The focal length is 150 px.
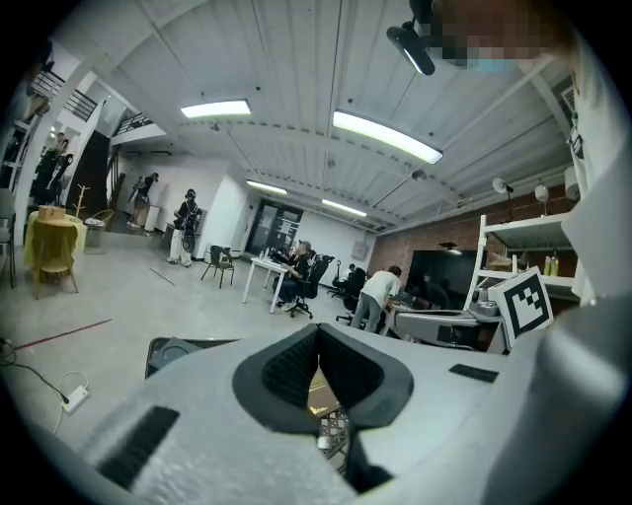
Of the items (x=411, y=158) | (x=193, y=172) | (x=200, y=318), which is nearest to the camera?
(x=200, y=318)

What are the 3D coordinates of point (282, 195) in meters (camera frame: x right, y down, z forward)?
(-1.092, -1.806, 4.600)

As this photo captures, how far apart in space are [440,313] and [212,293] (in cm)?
281.6

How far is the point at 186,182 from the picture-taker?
3.168 m

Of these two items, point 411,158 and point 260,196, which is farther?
point 260,196

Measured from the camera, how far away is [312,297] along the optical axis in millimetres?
2624

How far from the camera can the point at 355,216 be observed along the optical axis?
14.895 feet

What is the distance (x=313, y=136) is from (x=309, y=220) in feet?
9.313

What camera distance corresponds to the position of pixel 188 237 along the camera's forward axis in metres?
2.754

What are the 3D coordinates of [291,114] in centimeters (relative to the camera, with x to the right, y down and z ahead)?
(-36.0, -198.6, 169.8)

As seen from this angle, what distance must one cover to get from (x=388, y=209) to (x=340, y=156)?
90.19 inches

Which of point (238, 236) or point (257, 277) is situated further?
point (238, 236)

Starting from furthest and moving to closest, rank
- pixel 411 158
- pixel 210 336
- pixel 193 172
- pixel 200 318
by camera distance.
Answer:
pixel 193 172 → pixel 411 158 → pixel 200 318 → pixel 210 336

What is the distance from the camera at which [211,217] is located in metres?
3.432

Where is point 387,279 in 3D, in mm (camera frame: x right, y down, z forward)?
(1013, 407, 1991)

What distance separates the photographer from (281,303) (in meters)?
2.654

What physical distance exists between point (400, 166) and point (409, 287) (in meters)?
1.991

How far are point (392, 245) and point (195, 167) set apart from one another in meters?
6.271

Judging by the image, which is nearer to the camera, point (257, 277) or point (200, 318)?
point (200, 318)

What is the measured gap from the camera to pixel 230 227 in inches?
174.36

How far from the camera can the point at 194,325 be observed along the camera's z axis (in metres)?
1.268

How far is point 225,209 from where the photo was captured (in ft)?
12.822

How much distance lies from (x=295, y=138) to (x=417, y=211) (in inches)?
129.73
